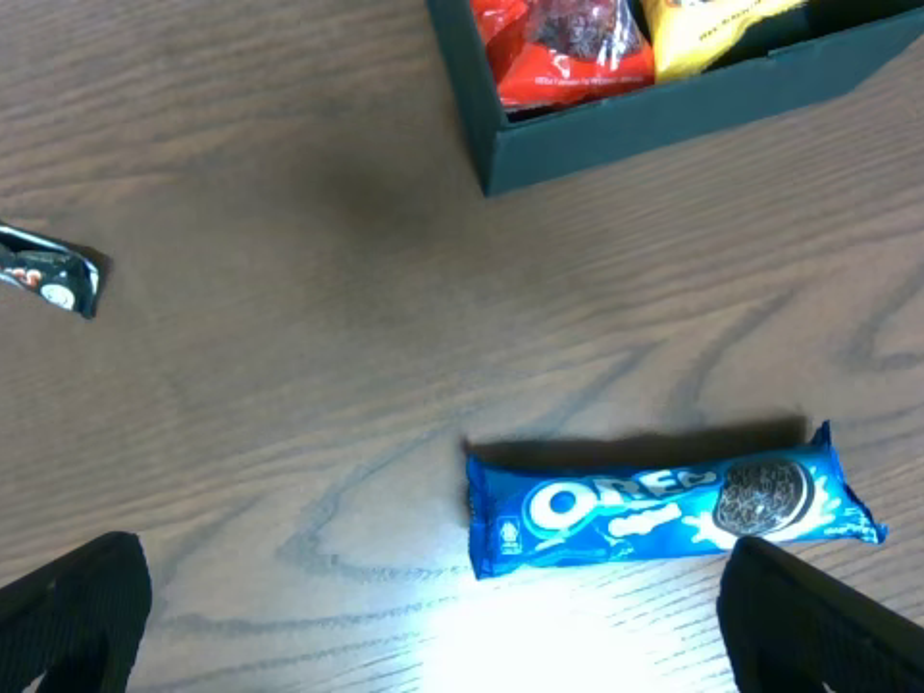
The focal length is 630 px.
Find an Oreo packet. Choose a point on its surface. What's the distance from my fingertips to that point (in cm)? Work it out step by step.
Where the fingertips would meet: at (422, 568), depth ≈ 9.5 cm
Oreo packet: at (636, 513), depth ≈ 27.6 cm
Ahead = object depth − fingertip depth = 27.6 − 9.5 = 18.1 cm
Right of the fingertips ≈ 9.3 cm
Down from the fingertips ≈ 4.0 cm
Straight-line distance = √(ahead² + right² + down²) = √(18.1² + 9.3² + 4.0²) = 20.7 cm
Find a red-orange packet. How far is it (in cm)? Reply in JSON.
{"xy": [570, 56], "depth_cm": 28.2}
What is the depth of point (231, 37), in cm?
35.0
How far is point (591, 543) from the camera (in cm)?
28.0
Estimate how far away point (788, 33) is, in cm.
33.7
